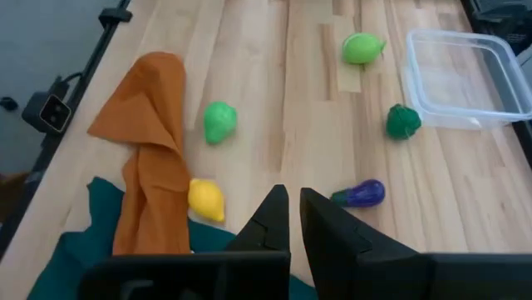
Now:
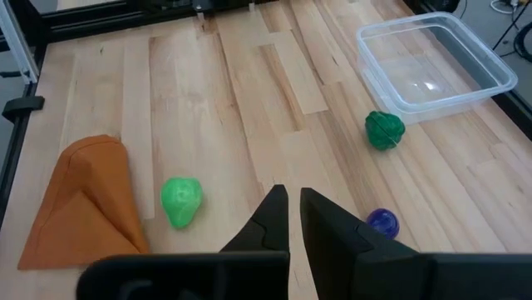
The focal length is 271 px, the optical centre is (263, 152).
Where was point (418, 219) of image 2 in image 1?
[404, 200]
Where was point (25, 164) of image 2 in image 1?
[106, 60]
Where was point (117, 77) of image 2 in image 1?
[193, 13]
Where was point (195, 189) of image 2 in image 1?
[233, 116]
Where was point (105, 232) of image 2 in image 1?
[156, 125]
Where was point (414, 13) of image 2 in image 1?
[474, 34]
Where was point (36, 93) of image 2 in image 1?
[127, 8]
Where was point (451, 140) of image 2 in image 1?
[460, 150]
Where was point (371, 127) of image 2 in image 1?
[392, 115]
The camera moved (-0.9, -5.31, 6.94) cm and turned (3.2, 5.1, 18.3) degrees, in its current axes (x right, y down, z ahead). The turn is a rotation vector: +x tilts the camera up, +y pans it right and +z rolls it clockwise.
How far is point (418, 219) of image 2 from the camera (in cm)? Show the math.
In image 1: (404, 200)
Lens distortion: small
With the camera's turn undone = (404, 200) rotated by (-3.2, -5.1, -18.3) degrees = (386, 172)
Parallax in y = 172 - 219 = -47 px
Pixels from centre = 172 - 152 = 20 px
Depth = (focal length * move down - pixels from centre * move ahead) / parallax = (271 * (-5.31) - 20 * 6.94) / (-47) = (-1439.01 - 138.8) / (-47) = -1577.81 / (-47) = 33.6 cm
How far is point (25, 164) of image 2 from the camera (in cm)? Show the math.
In image 1: (106, 60)
Lens distortion: small
With the camera's turn undone = (106, 60) rotated by (-3.2, -5.1, -18.3) degrees = (54, 131)
Parallax in y = 131 - 164 = -33 px
Pixels from centre = 131 - 152 = -21 px
Depth = (focal length * move down - pixels from centre * move ahead) / parallax = (271 * (-5.31) - (-21) * 6.94) / (-33) = (-1439.01 - (-145.74)) / (-33) = -1293.27 / (-33) = 39.2 cm
